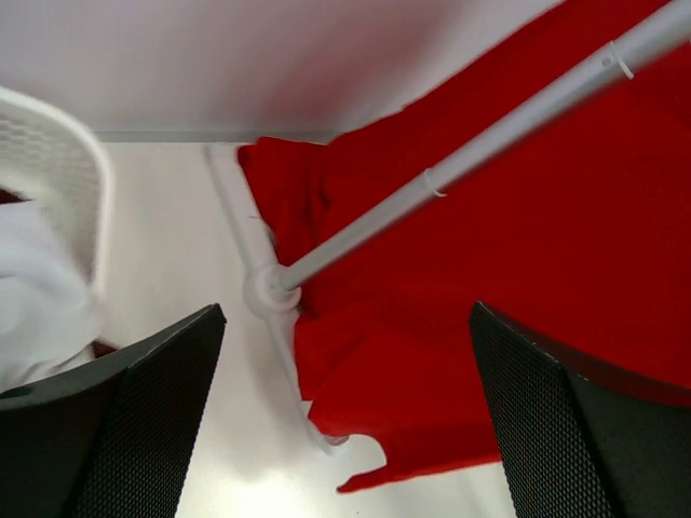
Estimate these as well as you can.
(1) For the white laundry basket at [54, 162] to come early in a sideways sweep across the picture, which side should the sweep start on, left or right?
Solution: left
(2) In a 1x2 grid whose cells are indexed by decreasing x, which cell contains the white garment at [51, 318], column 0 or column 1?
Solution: column 1
